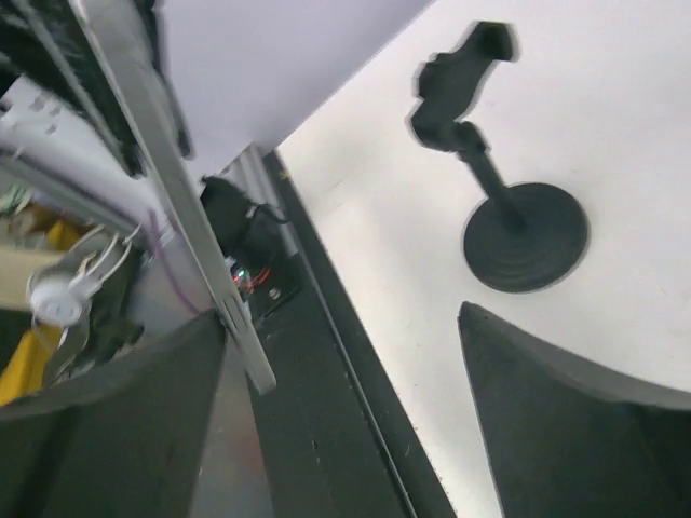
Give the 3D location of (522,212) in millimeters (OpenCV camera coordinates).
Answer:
(161, -48, 385)

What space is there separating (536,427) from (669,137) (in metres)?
0.387

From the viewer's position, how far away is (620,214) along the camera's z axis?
1.162 ft

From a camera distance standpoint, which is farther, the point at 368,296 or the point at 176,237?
the point at 176,237

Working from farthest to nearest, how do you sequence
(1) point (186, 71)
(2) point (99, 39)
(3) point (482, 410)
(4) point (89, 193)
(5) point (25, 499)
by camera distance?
(4) point (89, 193) → (1) point (186, 71) → (3) point (482, 410) → (2) point (99, 39) → (5) point (25, 499)

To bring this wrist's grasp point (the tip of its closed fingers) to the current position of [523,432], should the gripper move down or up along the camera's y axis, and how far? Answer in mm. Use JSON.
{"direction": "down", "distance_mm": 22}

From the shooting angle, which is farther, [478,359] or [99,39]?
[478,359]

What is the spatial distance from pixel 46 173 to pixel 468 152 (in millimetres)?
736

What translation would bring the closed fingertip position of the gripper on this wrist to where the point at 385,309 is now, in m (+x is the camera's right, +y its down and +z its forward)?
(0.043, 0.030, 0.299)

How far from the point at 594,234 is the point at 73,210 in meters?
0.812

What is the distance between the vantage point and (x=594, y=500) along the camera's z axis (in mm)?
72

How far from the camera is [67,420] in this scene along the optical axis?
6.5cm

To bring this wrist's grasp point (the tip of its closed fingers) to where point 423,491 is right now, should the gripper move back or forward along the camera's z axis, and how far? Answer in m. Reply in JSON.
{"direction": "forward", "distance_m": 0.191}

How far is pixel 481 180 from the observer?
322 mm

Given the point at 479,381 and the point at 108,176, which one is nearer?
the point at 479,381

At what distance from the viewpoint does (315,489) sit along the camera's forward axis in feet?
1.274

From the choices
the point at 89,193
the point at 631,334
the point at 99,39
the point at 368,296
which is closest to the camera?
the point at 99,39

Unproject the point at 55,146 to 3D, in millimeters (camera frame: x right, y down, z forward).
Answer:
(-487, -199, 698)

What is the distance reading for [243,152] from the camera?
0.823 m

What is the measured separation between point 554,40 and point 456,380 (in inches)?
16.35

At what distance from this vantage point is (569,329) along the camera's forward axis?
33.4cm

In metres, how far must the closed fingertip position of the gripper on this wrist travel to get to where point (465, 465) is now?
0.249

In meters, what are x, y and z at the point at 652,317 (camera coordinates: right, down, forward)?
(0.224, 0.039, 0.306)

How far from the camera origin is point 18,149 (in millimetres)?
679

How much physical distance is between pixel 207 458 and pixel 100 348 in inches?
13.97

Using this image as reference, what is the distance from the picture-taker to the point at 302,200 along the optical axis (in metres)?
0.637

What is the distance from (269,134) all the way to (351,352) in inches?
21.23
